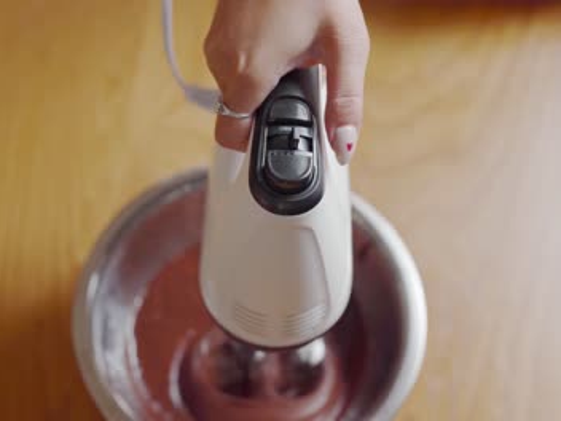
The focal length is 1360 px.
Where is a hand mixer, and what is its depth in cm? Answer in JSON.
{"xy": [279, 224], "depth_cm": 74.1}
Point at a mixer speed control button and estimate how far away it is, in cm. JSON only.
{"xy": [289, 169], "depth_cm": 71.0}
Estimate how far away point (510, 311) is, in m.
0.935
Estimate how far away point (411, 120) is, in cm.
101.8
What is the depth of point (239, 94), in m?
0.730
